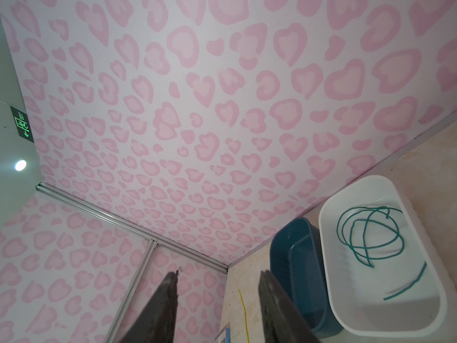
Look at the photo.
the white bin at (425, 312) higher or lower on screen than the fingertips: lower
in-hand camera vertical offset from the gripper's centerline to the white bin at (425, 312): 20.5 centimeters down
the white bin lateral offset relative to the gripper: 30.3 centimeters to the right
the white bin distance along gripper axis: 9.7 centimeters
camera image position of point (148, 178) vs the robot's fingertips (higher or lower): higher
